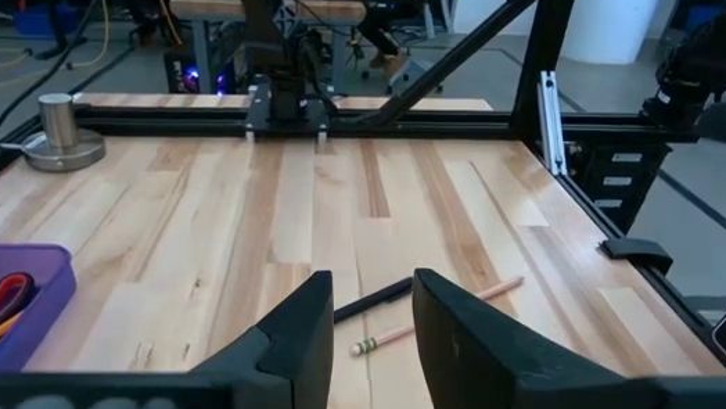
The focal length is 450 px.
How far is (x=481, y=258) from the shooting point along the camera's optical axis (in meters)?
0.458

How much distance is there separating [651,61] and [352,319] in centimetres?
495.8

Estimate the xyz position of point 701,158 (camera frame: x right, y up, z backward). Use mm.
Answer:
(2122, 285, -2922)

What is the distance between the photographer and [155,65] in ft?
11.174

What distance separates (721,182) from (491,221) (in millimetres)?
2853

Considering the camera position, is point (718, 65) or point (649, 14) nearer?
point (718, 65)

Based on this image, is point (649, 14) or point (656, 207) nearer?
point (656, 207)

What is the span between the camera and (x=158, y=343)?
1.111ft

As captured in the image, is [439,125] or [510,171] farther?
[439,125]

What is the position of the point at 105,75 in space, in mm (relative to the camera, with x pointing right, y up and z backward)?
(-1871, 937, -3156)

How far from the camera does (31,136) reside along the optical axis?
0.576 meters

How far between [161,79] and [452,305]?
137.58 inches

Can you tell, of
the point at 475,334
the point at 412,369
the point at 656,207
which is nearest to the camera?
the point at 475,334

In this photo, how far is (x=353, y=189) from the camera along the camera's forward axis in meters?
0.561

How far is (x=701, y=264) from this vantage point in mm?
2006

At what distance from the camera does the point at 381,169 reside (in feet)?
1.997

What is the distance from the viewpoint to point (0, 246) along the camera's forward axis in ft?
1.206

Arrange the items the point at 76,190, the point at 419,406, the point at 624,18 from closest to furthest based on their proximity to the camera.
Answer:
the point at 419,406
the point at 76,190
the point at 624,18

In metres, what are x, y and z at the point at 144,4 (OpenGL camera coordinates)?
(-1.727, 1.577, -3.455)

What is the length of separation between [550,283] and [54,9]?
4.420 m

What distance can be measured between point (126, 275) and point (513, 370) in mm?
416

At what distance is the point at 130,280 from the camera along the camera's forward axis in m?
0.395

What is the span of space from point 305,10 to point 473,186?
1.559 metres
